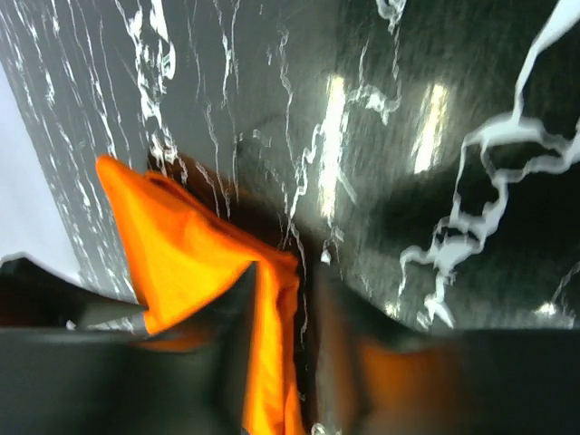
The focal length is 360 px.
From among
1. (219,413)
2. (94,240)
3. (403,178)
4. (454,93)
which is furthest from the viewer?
(94,240)

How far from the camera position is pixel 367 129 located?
0.131 metres

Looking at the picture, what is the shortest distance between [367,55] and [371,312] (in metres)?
0.085

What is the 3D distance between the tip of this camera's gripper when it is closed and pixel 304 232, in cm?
3.5

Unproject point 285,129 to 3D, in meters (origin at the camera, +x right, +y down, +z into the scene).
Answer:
(-0.004, -0.042, 0.162)

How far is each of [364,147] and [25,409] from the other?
12.4 cm

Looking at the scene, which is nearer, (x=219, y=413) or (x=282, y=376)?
(x=219, y=413)

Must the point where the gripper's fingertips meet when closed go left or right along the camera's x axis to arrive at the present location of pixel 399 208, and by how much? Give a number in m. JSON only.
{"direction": "right", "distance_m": 0.042}

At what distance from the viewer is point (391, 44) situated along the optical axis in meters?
0.113

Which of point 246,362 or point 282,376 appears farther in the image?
point 282,376

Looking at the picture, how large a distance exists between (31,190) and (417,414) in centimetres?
83.4

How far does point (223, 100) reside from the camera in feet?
0.610

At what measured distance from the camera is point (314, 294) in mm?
194

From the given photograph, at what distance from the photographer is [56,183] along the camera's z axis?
0.596 metres

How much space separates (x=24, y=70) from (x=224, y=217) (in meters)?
0.436

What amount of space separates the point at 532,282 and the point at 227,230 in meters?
0.157

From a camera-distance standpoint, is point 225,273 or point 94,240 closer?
point 225,273

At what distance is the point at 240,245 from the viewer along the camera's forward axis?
193mm

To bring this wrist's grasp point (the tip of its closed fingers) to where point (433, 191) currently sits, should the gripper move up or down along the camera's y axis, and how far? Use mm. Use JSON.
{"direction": "up", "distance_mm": 30}

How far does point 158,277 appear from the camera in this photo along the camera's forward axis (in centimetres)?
30.1

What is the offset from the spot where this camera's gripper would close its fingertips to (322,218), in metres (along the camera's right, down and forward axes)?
(0.015, -0.021, 0.018)

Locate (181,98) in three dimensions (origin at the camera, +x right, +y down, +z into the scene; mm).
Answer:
(-68, -75, 215)

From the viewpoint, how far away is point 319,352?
21.3 cm

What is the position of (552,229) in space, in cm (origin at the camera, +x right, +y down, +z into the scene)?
(7.4, 0.2, 10.0)

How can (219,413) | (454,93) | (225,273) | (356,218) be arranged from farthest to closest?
(225,273), (356,218), (454,93), (219,413)

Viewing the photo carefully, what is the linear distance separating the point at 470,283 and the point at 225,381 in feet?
0.296

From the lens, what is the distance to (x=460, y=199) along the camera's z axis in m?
0.116
